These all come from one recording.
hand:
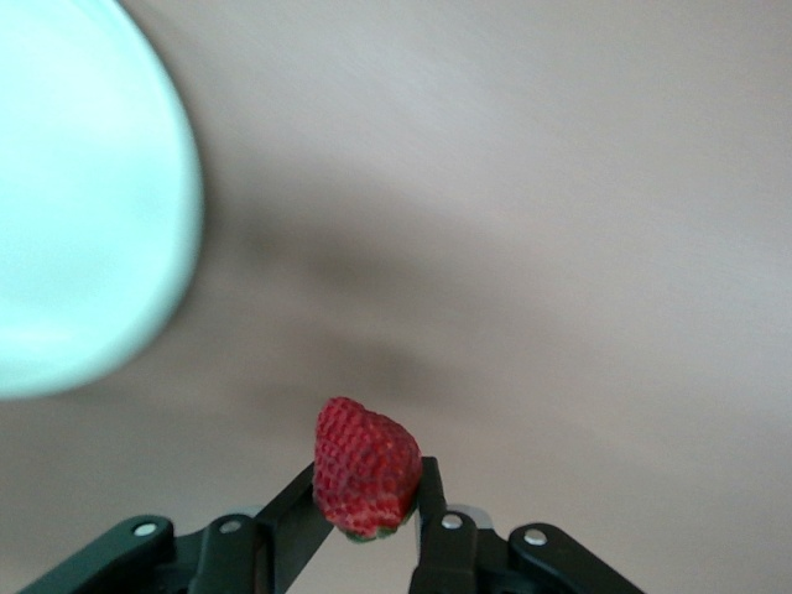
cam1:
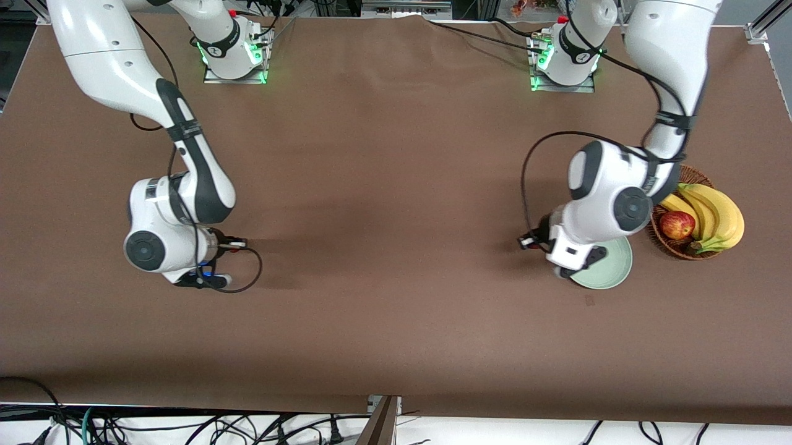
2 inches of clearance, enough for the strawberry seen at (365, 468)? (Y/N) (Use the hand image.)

Y

